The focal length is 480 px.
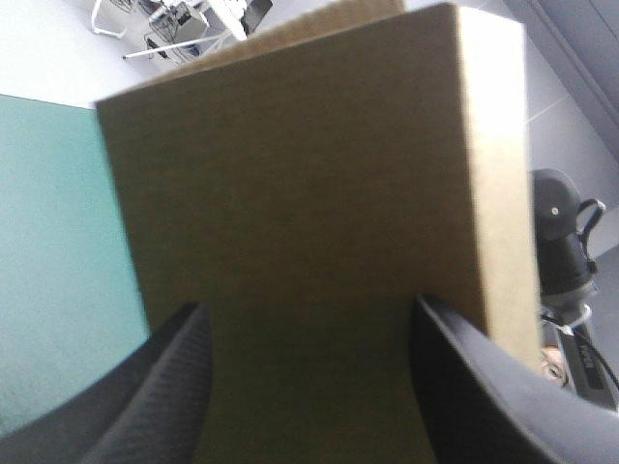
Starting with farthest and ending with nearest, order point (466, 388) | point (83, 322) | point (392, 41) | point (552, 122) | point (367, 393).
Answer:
point (552, 122) > point (83, 322) > point (367, 393) > point (392, 41) > point (466, 388)

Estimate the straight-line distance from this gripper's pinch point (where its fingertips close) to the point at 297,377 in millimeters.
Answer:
19

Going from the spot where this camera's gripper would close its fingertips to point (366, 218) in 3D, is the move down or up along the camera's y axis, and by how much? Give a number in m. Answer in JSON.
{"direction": "up", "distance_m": 0.029}

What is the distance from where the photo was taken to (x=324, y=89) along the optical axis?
4.42 inches

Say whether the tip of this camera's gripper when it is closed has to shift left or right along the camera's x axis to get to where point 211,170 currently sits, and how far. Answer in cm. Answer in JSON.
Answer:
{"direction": "left", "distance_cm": 2.6}

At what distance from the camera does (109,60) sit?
307.8cm

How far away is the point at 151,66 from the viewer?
3.617 metres

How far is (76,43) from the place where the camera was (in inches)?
111.51

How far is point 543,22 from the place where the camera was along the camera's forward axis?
12.557ft

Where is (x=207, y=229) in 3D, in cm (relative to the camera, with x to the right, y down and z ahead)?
(-2.7, 0.6, 13.0)

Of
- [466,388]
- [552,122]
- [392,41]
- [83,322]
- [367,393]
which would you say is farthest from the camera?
[552,122]

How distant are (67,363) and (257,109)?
0.410 m

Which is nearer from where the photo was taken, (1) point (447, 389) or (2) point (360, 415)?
(1) point (447, 389)

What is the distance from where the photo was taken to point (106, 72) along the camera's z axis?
294.8 cm

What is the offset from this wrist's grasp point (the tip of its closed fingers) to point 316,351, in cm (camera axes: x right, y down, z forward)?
(0.1, 0.7, 0.8)

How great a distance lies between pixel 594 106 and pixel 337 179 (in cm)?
438.7

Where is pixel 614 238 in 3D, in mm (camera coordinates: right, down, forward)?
(2312, 226, 3621)

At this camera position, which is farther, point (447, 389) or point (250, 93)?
point (250, 93)

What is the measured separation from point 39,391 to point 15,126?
1.068 ft

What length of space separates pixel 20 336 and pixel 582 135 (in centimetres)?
429.2

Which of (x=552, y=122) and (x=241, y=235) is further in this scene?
(x=552, y=122)

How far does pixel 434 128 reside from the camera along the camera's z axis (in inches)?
4.24

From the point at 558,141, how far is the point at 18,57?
3761mm

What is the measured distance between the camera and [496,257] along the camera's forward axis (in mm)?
122

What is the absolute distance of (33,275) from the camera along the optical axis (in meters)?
0.461

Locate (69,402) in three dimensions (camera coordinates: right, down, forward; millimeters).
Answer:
(-38, 31, 77)

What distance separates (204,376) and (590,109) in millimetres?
4416
